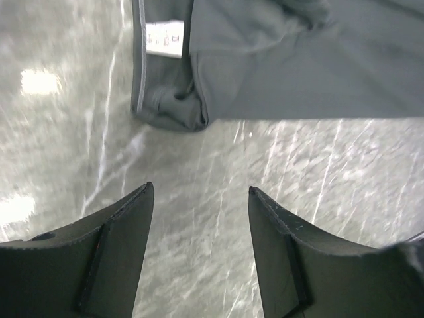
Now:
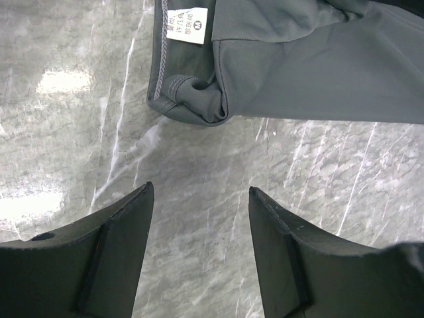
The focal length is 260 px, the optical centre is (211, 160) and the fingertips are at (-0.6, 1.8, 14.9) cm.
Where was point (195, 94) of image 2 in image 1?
[177, 104]
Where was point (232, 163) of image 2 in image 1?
[213, 165]
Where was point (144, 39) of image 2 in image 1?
[125, 52]
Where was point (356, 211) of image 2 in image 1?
[328, 200]
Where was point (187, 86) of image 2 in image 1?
[169, 96]
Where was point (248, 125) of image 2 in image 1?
[226, 128]
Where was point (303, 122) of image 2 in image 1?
[276, 123]
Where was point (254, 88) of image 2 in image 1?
[230, 95]
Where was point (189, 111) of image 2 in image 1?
[172, 120]
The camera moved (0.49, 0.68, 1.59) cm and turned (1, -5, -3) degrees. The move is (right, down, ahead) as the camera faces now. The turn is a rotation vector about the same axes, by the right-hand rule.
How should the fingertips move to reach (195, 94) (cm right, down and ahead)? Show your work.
In image 1: (177, 104)
Lens distortion: small
With the camera's turn undone = (177, 104) rotated by (-1, 5, 3) degrees = (203, 108)
Parallax in y = 108 - 94 = 14 px
Pixels from centre = 108 - 160 = -52 px
Depth = (focal length · move down - pixels from centre · move ahead) / parallax = (260 · 0.68 - (-52) · 1.59) / 14 = (176.8 - (-82.68)) / 14 = 259.48 / 14 = 18.5 cm
Right of the camera = (x - centre x) · depth / focal length = (195 - 211) · 18.5 / 260 = -1.1 cm
Down from the camera = (y - centre y) · depth / focal length = (94 - 160) · 18.5 / 260 = -4.7 cm
Offset = (right, down, depth) - fingertips = (-1.1, -4.7, 18.5) - (-0.6, 1.8, 14.9) = (-0.5, -6.5, 3.6) cm
Between the fingers? no
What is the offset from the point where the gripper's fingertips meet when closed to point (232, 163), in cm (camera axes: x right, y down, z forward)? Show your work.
In image 1: (213, 165)
Lens distortion: small
With the camera's turn undone = (213, 165) rotated by (-1, 5, 3) degrees = (235, 170)
Parallax in y = 170 - 163 = 7 px, too small to triangulate
Depth by eye ≈ 24.7 cm
Right of the camera = (x - centre x) · depth / focal length = (232 - 211) · 24.7 / 260 = 2.0 cm
Down from the camera = (y - centre y) · depth / focal length = (163 - 160) · 24.7 / 260 = 0.3 cm
Offset = (right, down, depth) - fingertips = (2.0, 0.3, 24.7) - (-0.6, 1.8, 14.9) = (2.6, -1.5, 9.8) cm
Between the fingers? no
